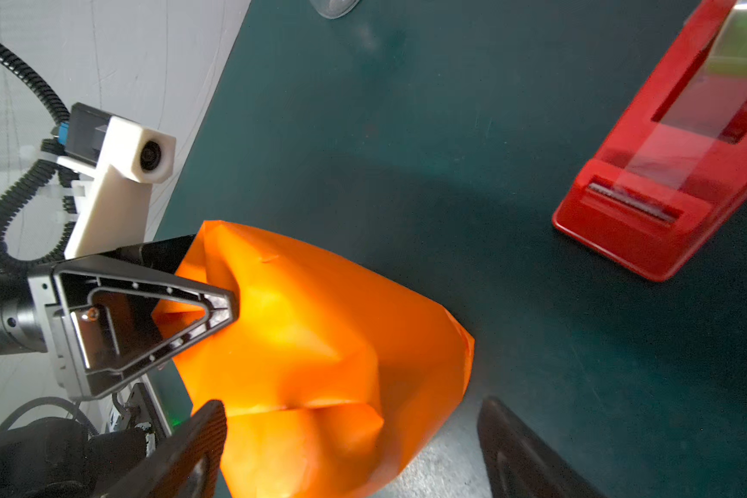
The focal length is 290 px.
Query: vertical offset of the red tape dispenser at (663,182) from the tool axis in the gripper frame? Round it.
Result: up: 2 in
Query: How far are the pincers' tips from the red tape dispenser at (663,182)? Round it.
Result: 6 in
